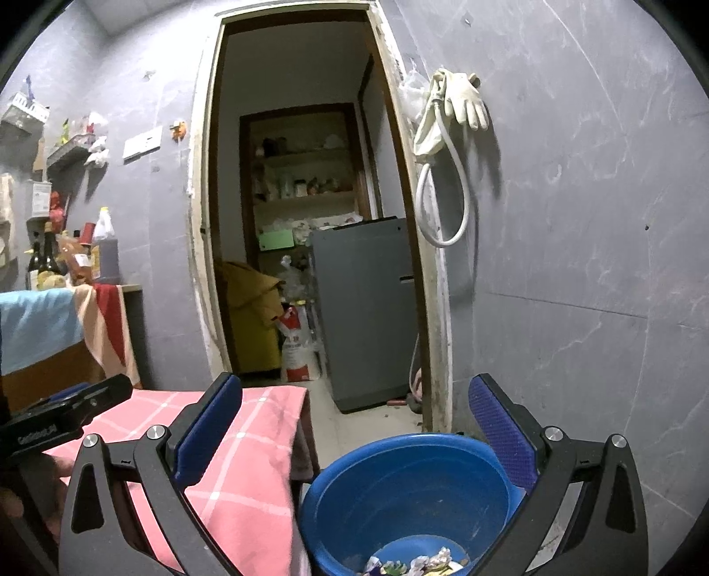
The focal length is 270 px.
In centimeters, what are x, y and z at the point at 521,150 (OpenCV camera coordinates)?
(39.2, -33.5, 47.4)

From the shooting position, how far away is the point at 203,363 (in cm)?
74.6

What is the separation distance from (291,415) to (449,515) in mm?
339

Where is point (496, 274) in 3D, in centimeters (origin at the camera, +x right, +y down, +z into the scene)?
(40.5, -5.7, 68.3)

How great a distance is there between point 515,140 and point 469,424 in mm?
938

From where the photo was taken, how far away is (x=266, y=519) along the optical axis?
0.170m

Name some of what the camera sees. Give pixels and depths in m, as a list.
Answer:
- round blue plastic basin (412, 492): 0.372 m
- pale rubber glove (465, 104): 0.511 m
- grey metal cabinet (368, 310): 1.184 m

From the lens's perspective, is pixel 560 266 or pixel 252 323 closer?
pixel 560 266

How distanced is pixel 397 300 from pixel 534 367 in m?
0.721

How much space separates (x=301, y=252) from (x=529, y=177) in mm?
1429

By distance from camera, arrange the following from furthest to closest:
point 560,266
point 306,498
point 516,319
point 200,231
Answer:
point 200,231 → point 516,319 → point 560,266 → point 306,498

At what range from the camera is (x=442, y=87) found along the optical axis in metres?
0.569

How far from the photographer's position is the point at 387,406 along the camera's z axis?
125.4cm

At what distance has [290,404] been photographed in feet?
1.336

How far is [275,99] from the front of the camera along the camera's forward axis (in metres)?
1.758

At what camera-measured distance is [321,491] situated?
0.959 feet

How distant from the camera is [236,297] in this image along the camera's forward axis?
5.319ft

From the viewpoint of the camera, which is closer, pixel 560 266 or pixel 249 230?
pixel 560 266
